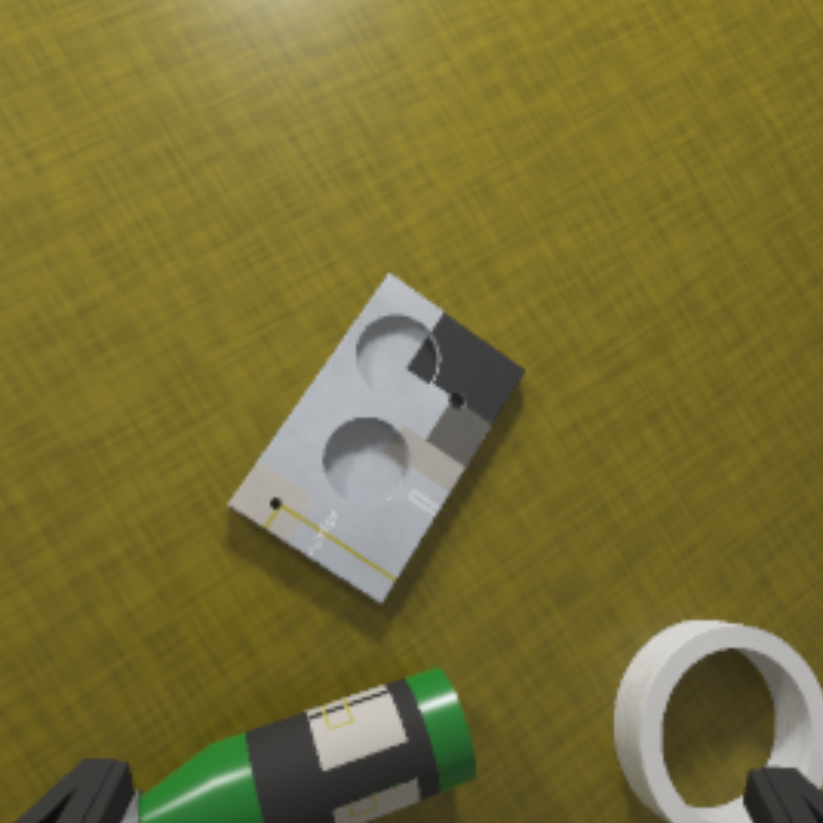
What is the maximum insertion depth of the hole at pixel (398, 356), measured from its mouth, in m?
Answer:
Around 0.005 m
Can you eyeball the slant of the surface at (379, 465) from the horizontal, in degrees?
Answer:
Around 0 degrees
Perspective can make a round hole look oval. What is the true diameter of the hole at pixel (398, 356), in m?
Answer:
Around 0.038 m
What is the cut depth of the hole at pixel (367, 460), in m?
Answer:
Around 0.008 m
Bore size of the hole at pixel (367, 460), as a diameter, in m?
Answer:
Around 0.038 m
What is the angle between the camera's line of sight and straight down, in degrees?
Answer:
Around 16 degrees
